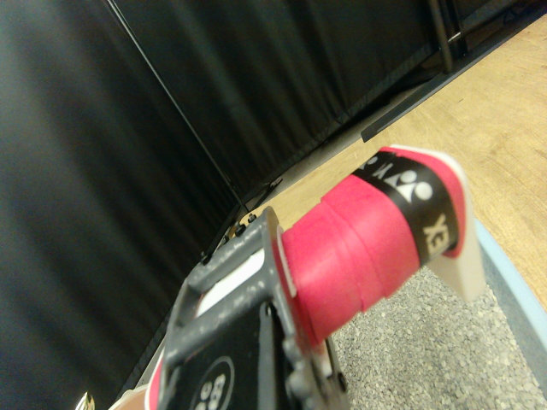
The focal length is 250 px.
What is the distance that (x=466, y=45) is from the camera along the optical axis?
45.6 cm
